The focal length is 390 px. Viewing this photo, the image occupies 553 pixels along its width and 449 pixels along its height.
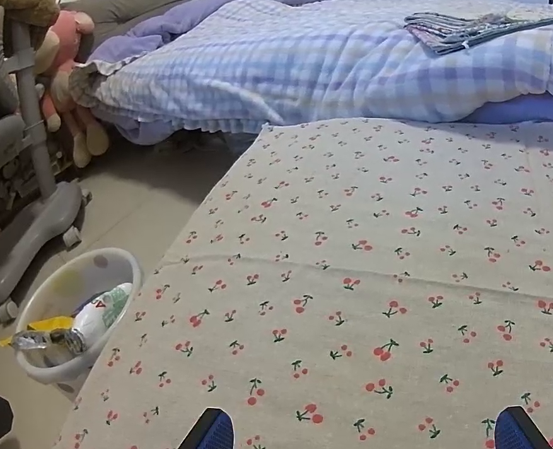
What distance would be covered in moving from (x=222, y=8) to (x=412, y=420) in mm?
1653

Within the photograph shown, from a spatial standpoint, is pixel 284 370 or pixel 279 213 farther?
pixel 279 213

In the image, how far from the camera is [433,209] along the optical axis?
34.8 centimetres

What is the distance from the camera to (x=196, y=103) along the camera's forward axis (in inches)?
36.73

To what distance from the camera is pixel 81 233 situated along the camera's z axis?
123.1 centimetres

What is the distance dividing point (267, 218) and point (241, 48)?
1.928 feet

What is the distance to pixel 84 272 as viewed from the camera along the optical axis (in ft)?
1.566

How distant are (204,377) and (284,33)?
0.717 meters

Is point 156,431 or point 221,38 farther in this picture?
point 221,38

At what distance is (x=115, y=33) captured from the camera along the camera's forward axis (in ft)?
4.995

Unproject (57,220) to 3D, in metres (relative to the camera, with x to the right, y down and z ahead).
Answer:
(-0.741, -0.054, 1.164)

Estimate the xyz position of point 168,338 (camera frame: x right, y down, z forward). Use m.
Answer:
(-0.091, 0.087, 0.300)

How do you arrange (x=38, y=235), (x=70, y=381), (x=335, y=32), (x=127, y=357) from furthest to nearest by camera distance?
(x=38, y=235), (x=335, y=32), (x=70, y=381), (x=127, y=357)

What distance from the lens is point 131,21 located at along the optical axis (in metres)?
1.591

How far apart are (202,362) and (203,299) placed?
0.211 ft

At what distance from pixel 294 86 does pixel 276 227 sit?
411 millimetres

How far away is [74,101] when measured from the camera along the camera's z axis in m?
1.449

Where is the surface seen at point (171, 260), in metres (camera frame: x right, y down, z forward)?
(-0.110, 0.034, 0.398)

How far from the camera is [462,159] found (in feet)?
1.350

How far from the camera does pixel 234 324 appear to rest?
29.2 cm

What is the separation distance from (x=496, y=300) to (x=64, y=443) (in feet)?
1.190

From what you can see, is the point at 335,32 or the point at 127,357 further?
the point at 335,32

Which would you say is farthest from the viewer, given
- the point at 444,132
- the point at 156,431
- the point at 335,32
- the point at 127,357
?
the point at 335,32
